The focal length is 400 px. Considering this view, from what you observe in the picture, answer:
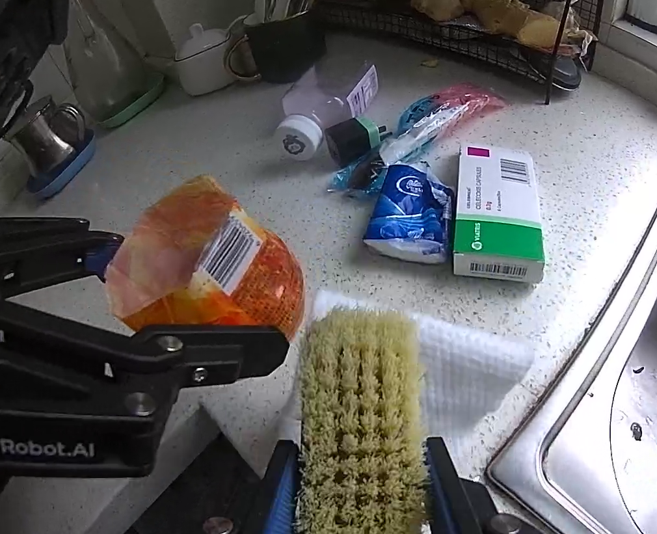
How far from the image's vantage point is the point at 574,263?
0.764ft

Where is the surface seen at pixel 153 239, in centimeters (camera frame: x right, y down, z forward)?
(-6.0, -1.2, 12.8)

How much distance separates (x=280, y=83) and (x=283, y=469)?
0.45 meters

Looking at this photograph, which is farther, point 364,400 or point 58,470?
point 364,400

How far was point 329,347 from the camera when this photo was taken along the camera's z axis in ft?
0.34

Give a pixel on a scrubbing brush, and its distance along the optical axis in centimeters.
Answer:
(362, 445), 8.9 centimeters

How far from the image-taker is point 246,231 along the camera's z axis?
126mm

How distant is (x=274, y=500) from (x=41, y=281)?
12.0 cm

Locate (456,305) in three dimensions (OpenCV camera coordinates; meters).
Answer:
(0.079, 0.022, 0.233)

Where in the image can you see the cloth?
(466,374)

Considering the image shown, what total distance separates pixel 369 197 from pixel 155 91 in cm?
39.8

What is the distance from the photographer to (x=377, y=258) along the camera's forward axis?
264mm

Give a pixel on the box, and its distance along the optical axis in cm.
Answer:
(498, 211), 23.5 cm

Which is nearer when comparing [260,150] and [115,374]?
[115,374]

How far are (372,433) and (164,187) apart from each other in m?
0.35

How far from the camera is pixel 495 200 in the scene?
0.24 meters

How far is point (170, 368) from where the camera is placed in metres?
0.10

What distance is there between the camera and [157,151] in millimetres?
416

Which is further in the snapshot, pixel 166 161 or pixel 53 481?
pixel 166 161

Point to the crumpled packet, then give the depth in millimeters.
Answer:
(410,214), 253 millimeters

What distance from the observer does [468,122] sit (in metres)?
0.34
